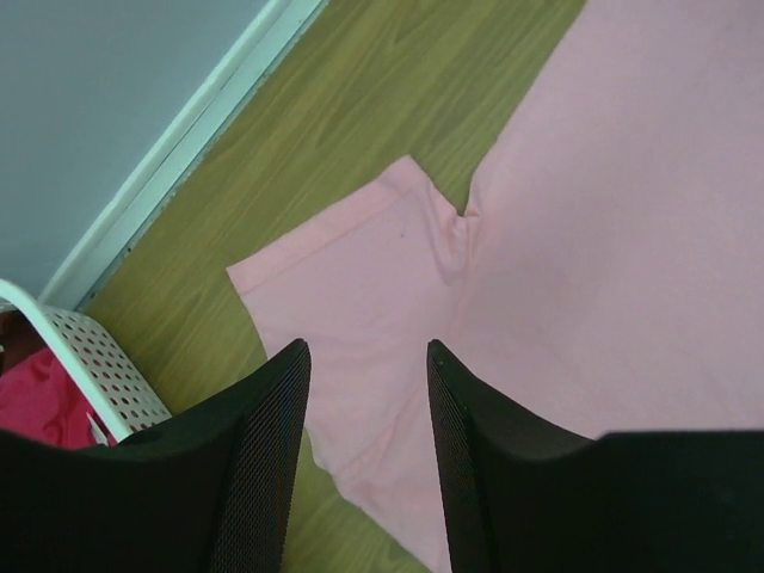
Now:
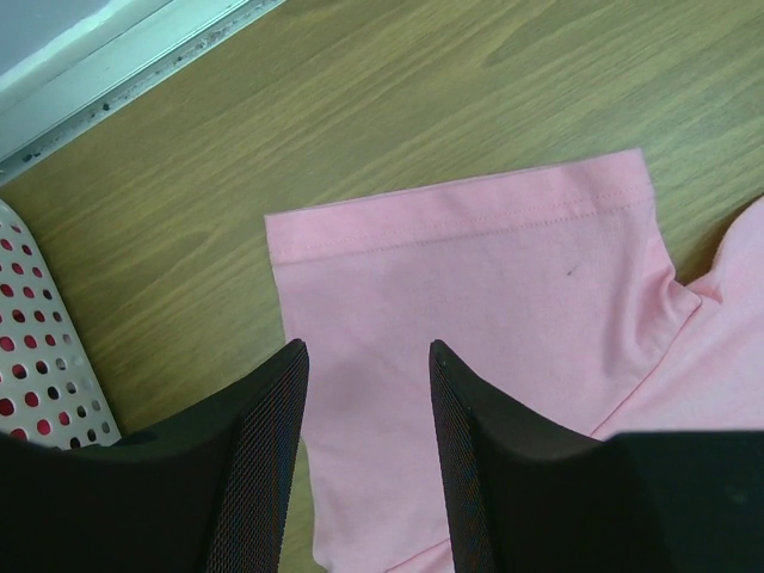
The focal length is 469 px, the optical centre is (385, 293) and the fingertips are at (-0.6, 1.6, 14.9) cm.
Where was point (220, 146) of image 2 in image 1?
[193, 242]
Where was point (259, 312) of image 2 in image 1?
[241, 326]
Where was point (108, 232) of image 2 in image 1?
[146, 313]
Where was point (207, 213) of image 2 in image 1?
[196, 282]
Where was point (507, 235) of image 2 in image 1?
[360, 228]
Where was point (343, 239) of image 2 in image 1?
[273, 266]
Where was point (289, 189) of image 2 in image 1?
[236, 251]
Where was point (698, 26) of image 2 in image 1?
[420, 84]
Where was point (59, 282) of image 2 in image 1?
[127, 352]
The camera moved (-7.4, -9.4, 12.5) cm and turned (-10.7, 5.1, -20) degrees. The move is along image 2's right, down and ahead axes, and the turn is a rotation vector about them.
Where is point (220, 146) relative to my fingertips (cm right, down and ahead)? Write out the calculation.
In image 1: (193, 242)
Lens distortion: small
Without the rotation = (193, 242) rotated by (10.7, -5.1, 20) degrees = (179, 70)
Parallax in y = 70 - 146 = -76 px
Pixels from centre = 70 - 293 = -223 px
Depth = (focal length * move down - pixels from centre * move ahead) / parallax = (469 * (-9.4) - (-223) * 12.5) / (-76) = (-4408.6 - (-2787.5)) / (-76) = -1621.1 / (-76) = 21.3 cm
Right of the camera = (x - centre x) * depth / focal length = (220 - 385) * 21.3 / 469 = -7.5 cm
Down from the camera = (y - centre y) * depth / focal length = (146 - 293) * 21.3 / 469 = -6.7 cm
Offset = (right, down, depth) - fingertips = (-7.5, -6.7, 21.3) - (-0.6, 1.6, 14.9) = (-6.9, -8.3, 6.4) cm
Would closing now pinch that exact spot? no
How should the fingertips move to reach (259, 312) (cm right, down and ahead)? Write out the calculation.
In image 1: (241, 326)
Lens distortion: small
Without the rotation = (241, 326) rotated by (10.7, -5.1, 20) degrees = (205, 178)
Parallax in y = 178 - 312 = -134 px
Pixels from centre = 178 - 293 = -115 px
Depth = (focal length * move down - pixels from centre * move ahead) / parallax = (469 * (-9.4) - (-115) * 12.5) / (-134) = (-4408.6 - (-1437.5)) / (-134) = -2971.1 / (-134) = 22.2 cm
Right of the camera = (x - centre x) * depth / focal length = (259 - 385) * 22.2 / 469 = -6.0 cm
Down from the camera = (y - centre y) * depth / focal length = (312 - 293) * 22.2 / 469 = 0.9 cm
Offset = (right, down, depth) - fingertips = (-6.0, 0.9, 22.2) - (-0.6, 1.6, 14.9) = (-5.4, -0.7, 7.3) cm
Would closing now pinch that exact spot? no
